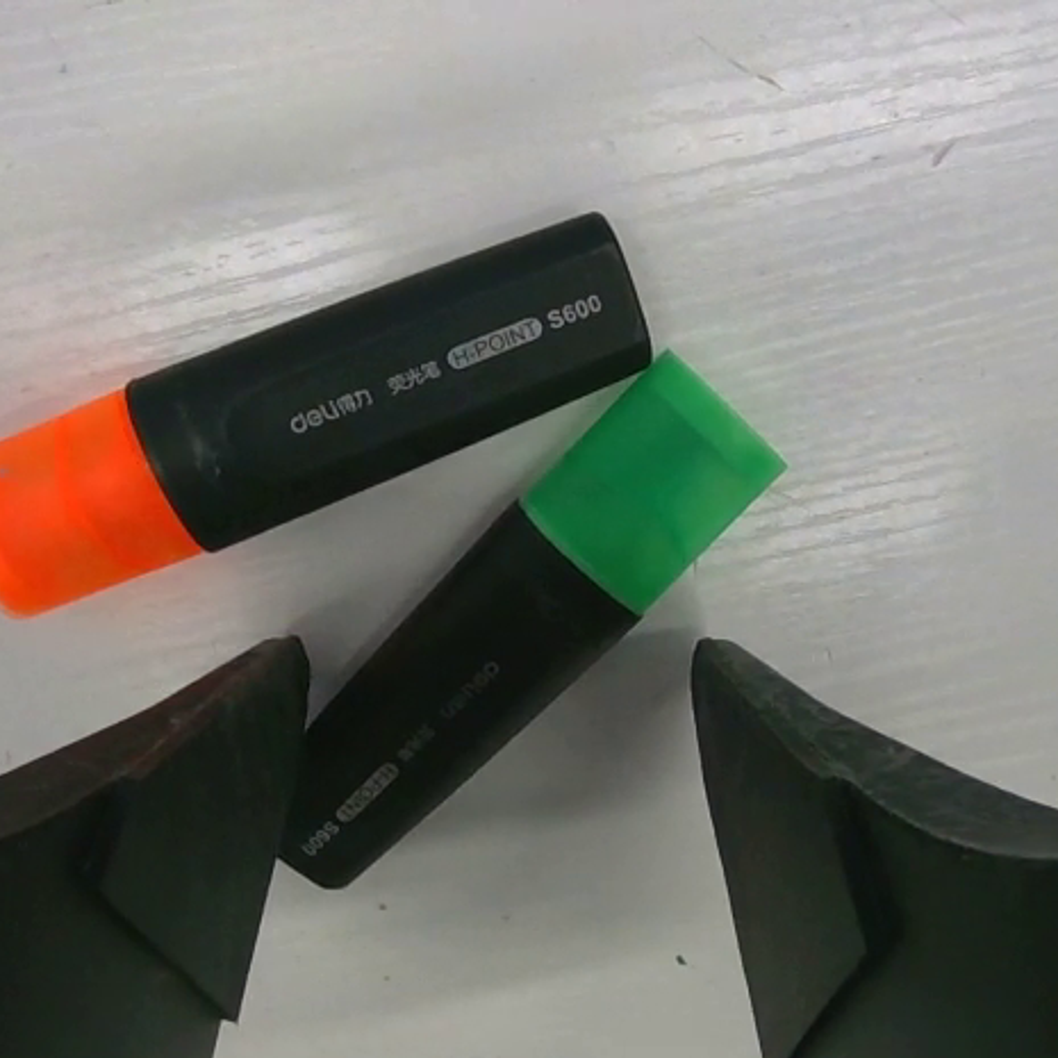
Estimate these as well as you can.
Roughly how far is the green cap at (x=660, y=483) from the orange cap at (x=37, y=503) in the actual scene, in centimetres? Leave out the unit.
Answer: 8.9
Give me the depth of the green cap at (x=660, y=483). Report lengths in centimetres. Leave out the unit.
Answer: 13.0
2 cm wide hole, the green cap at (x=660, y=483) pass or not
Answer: No.
